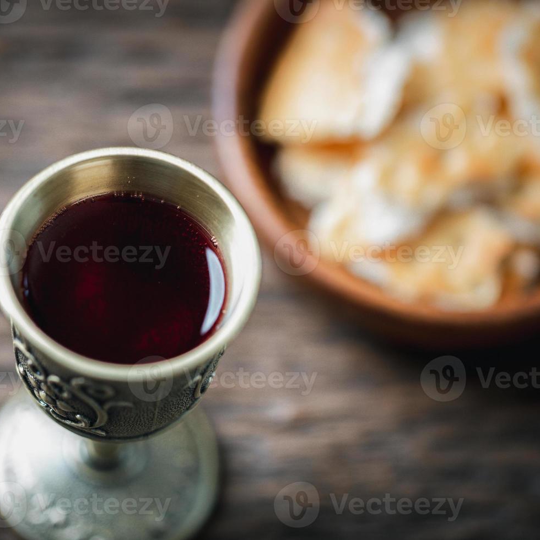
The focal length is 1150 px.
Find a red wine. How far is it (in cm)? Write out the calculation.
Pixel: (123, 280)
Edges: (23, 266), (225, 290)
Apparent size = √((225 − 23)² + (290 − 266)²) = 203 px
Real size ≈ 4.0 cm
Distance from the camera = focal length × real size / apparent size = 1150 × 4.0 / 203 = 22.7 cm
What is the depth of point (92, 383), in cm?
20.5
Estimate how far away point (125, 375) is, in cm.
20.2
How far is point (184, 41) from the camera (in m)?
0.333
